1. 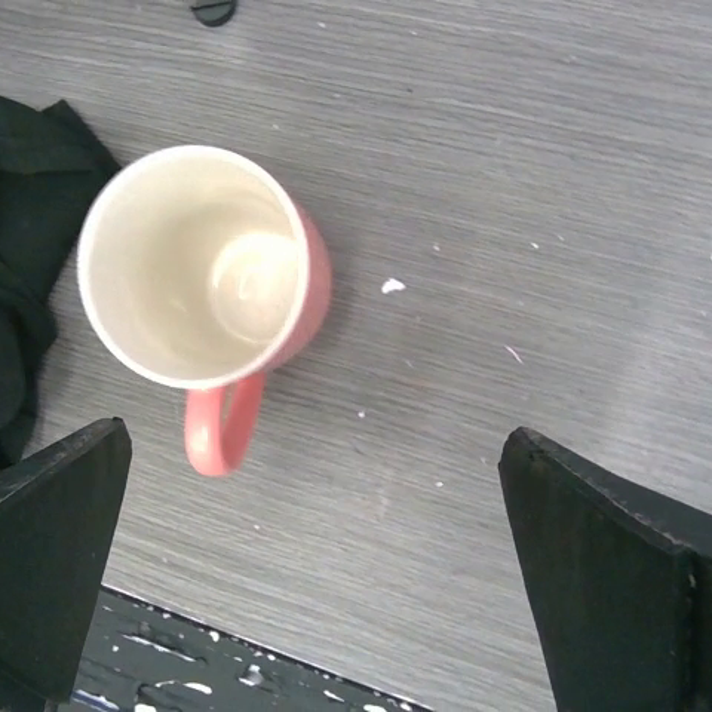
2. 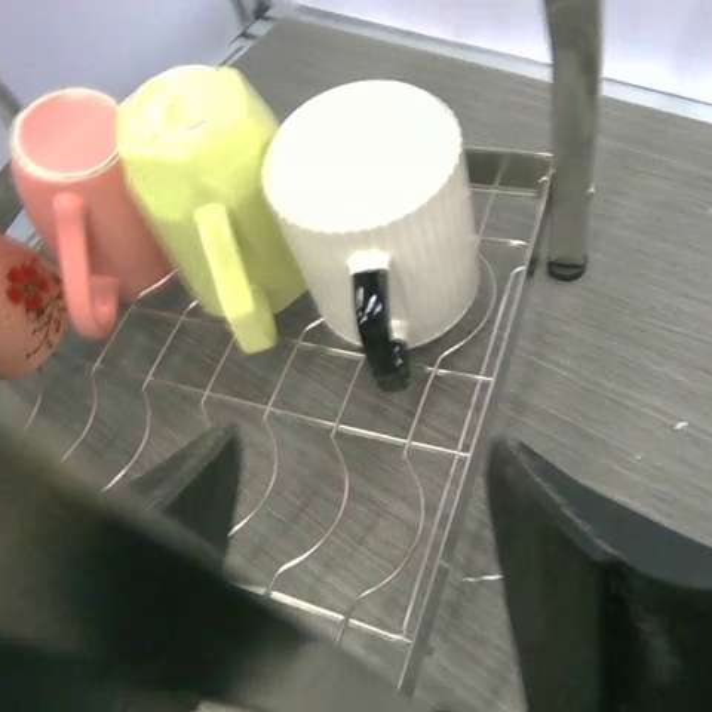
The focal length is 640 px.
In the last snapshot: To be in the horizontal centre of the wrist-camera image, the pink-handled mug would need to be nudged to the right.
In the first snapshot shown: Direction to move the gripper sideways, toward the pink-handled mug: left.
